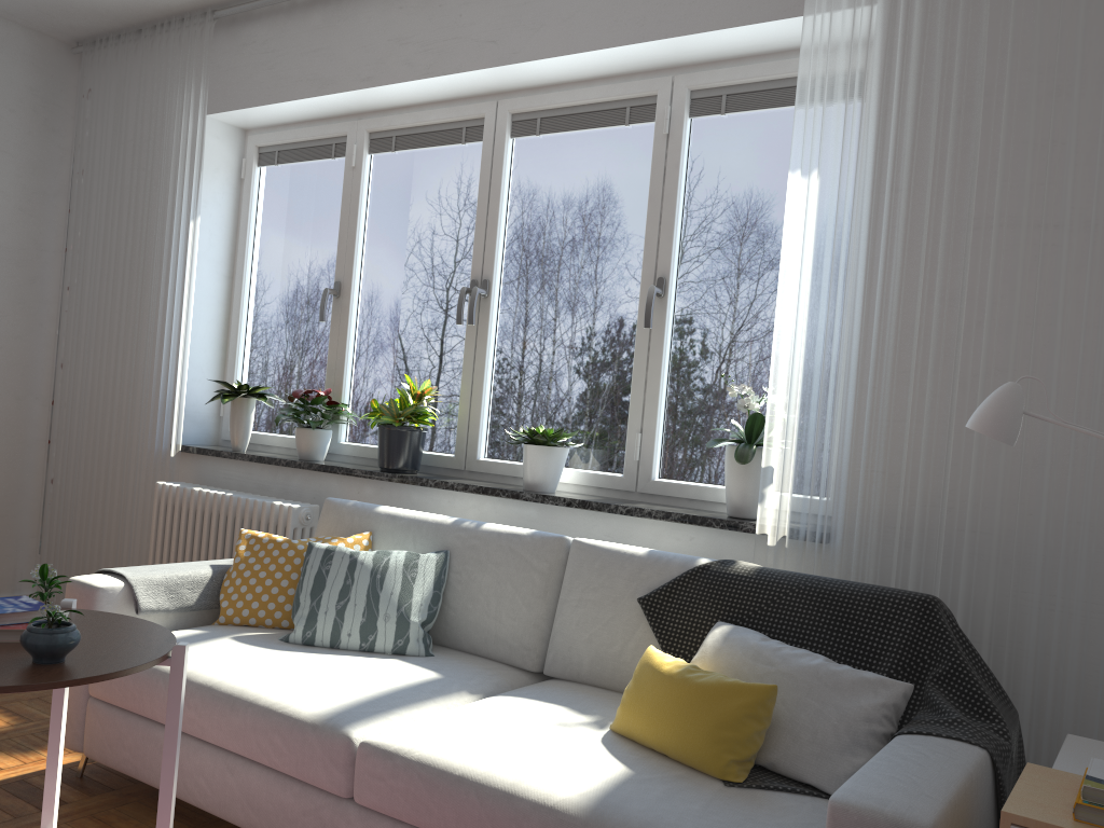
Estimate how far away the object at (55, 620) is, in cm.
168.4
